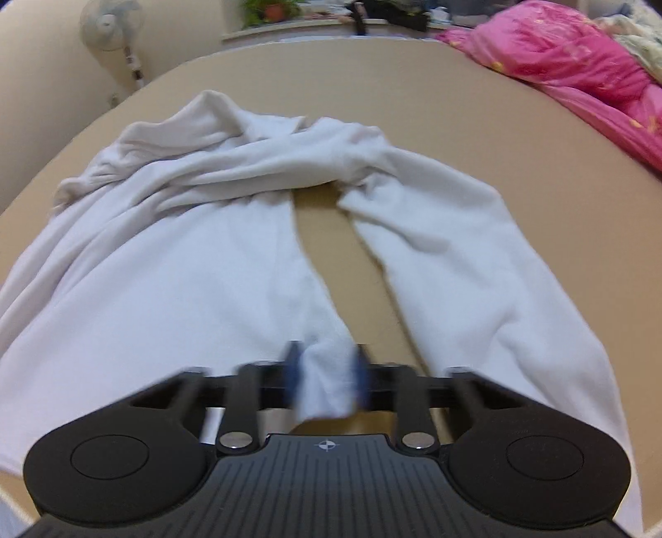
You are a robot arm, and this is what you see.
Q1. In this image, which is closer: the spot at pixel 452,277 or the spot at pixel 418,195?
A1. spot at pixel 452,277

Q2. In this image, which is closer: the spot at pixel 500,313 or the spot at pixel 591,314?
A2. spot at pixel 500,313

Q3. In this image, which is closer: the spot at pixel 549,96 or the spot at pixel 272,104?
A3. spot at pixel 272,104

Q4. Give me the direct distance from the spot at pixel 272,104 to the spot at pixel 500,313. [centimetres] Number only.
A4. 48.9

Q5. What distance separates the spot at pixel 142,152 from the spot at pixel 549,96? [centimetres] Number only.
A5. 94.8

